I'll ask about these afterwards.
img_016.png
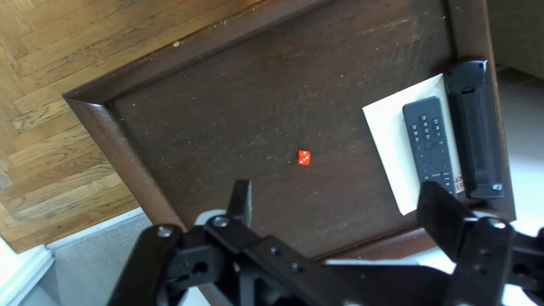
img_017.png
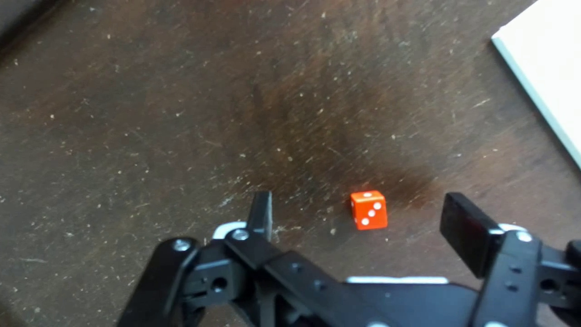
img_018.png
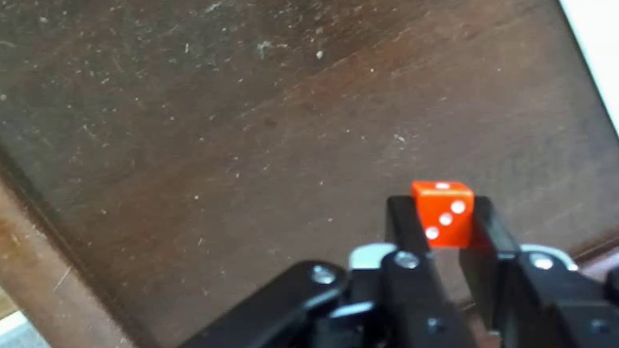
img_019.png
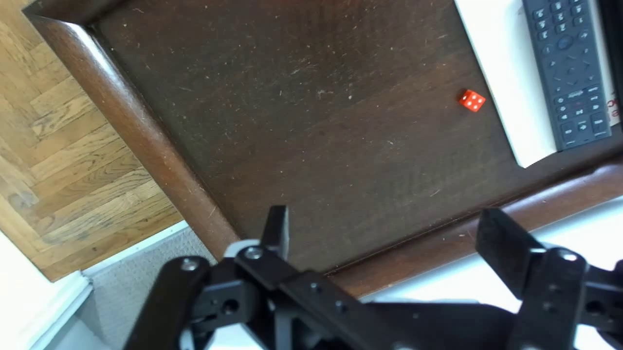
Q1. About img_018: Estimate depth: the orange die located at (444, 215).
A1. 6.2 inches.

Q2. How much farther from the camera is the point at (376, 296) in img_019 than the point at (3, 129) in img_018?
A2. 4.1 inches.

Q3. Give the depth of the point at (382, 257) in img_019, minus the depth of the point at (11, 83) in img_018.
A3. 4.4 inches.

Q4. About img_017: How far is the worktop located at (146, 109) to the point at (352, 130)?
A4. 4.3 inches.

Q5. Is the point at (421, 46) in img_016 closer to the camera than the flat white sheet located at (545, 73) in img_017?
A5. No.

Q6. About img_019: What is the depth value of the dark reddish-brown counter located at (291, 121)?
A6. 14.8 inches.

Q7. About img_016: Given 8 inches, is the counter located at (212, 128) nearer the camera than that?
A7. No.

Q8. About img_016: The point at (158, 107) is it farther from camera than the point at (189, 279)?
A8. Yes.

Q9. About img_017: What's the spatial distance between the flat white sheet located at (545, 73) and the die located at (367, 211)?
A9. 4.4 inches.

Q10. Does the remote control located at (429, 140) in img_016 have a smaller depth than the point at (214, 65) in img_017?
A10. No.

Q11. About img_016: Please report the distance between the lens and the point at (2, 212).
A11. 49.9 inches.

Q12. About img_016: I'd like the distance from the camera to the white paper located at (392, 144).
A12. 17.5 inches.

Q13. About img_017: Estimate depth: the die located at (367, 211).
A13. 6.5 inches.

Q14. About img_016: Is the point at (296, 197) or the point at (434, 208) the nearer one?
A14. The point at (434, 208).

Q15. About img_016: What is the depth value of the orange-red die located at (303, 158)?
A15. 17.4 inches.

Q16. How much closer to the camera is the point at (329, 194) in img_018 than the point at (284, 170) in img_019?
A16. 2.1 inches.

